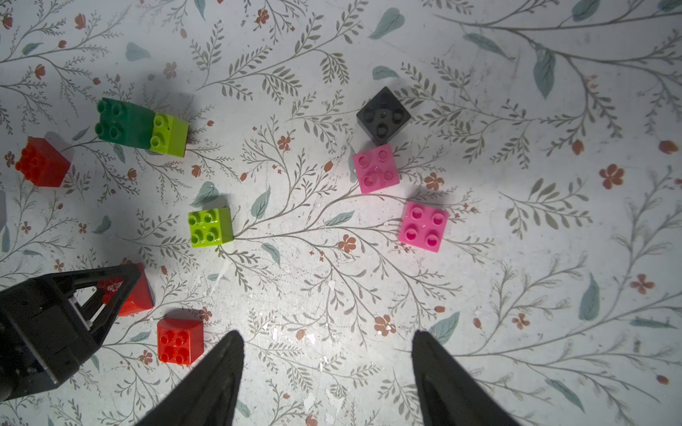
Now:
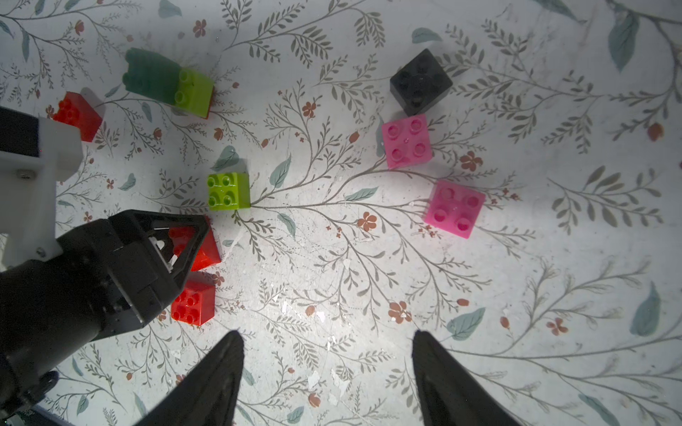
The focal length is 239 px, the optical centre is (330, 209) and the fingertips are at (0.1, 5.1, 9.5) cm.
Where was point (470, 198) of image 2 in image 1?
[436, 216]
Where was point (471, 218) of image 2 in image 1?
[438, 234]
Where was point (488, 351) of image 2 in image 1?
[466, 351]
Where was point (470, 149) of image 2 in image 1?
[432, 170]
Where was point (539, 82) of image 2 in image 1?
[483, 110]
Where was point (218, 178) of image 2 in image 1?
[200, 216]
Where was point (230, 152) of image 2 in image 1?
[209, 187]
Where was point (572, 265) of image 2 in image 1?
[527, 265]
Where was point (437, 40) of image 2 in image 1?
[395, 76]
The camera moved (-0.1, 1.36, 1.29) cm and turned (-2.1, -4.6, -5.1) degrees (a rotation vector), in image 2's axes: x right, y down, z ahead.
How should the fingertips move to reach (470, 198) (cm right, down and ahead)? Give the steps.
Match in image 1: (436, 216)
Lens distortion: small
Without the rotation = (436, 216) rotated by (2.1, 4.6, 5.1) degrees = (459, 218)
Parallax in y = 218 - 198 = 20 px
Pixels from centre = 218 - 209 = 9 px
Depth = (focal length × move down - pixels from centre × move ahead) / parallax = (239 × 1.36 - 9 × 1.29) / 20 = (325.04 - 11.61) / 20 = 313.43 / 20 = 15.7 cm
Right of the camera = (x - centre x) × depth / focal length = (470 - 330) × 15.7 / 239 = 9.2 cm
Down from the camera = (y - centre y) × depth / focal length = (198 - 209) × 15.7 / 239 = -0.7 cm
Offset = (right, down, depth) - fingertips = (9.2, -0.7, 15.7) - (0.1, 5.1, 9.5) = (9.1, -5.8, 6.2) cm
Would the fingertips close on that exact spot? no
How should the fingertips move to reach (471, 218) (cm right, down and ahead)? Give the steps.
Match in image 1: (438, 234)
Lens distortion: small, but non-square pixels can throw off triangulation
Depth by eye ≈ 16.7 cm
Right of the camera = (x - centre x) × depth / focal length = (471 - 330) × 16.7 / 239 = 9.9 cm
Down from the camera = (y - centre y) × depth / focal length = (218 - 209) × 16.7 / 239 = 0.6 cm
Offset = (right, down, depth) - fingertips = (9.9, 0.6, 16.7) - (0.1, 5.1, 9.5) = (9.8, -4.5, 7.2) cm
Would the fingertips close on that exact spot? no
